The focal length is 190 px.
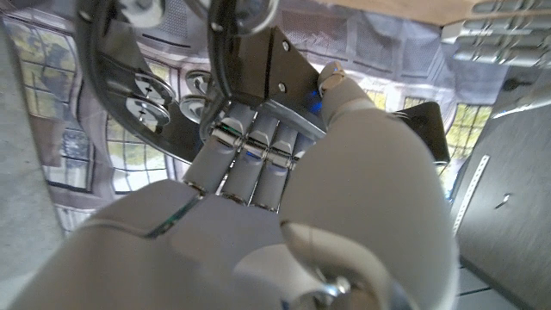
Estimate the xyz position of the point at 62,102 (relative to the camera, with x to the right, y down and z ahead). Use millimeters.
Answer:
(-550, -140, 485)

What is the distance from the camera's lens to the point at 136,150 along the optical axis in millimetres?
517

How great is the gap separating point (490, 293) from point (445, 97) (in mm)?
1630

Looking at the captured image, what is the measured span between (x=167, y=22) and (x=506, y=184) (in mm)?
2217

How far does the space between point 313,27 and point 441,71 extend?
1.681ft

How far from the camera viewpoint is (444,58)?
0.69 meters

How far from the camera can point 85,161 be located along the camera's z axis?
0.53 meters

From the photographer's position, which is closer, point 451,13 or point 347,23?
point 451,13

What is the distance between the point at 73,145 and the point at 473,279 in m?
2.54

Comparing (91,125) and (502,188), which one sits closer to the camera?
(91,125)

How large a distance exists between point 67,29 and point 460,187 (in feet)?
7.91

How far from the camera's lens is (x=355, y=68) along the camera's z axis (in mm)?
627

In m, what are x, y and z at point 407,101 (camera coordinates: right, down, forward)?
(0.488, -0.212, 0.725)

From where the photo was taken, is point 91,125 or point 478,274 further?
point 478,274

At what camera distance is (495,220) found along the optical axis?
4.753 ft

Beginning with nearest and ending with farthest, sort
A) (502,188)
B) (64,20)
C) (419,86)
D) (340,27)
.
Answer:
(64,20) < (340,27) < (419,86) < (502,188)

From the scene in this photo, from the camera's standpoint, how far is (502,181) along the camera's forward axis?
1416 millimetres

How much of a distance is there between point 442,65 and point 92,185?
1.20 m

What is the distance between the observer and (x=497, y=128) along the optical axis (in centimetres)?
136.3

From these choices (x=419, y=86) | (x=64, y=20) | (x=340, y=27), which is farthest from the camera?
(x=419, y=86)

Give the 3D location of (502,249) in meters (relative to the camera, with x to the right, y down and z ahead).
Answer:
(1.653, 0.600, 1.415)

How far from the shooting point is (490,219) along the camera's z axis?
1477 millimetres

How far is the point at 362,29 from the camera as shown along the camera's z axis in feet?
2.04
